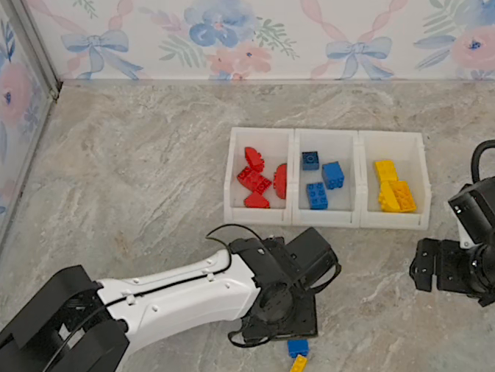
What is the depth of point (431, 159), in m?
1.11
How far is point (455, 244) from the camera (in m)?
0.71
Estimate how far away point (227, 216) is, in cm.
97.1
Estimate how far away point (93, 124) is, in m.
1.16
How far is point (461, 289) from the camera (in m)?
0.69
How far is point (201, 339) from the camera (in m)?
0.88
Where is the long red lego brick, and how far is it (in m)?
(252, 176), 1.051 m
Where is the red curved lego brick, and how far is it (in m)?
(255, 165), 1.069 m
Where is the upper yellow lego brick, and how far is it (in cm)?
(387, 172), 106.0 cm
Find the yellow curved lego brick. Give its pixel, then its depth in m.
(407, 204), 1.011 m
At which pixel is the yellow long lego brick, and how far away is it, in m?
(388, 204), 1.004 m
